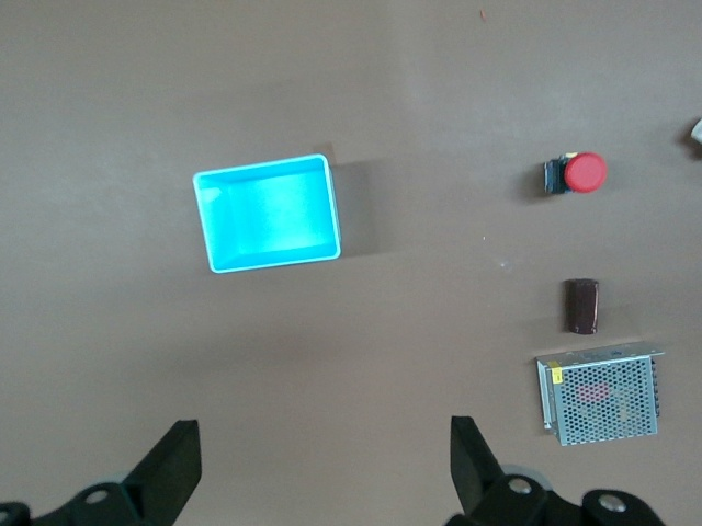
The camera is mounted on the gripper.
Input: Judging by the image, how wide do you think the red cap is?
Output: About 0.040 m across.
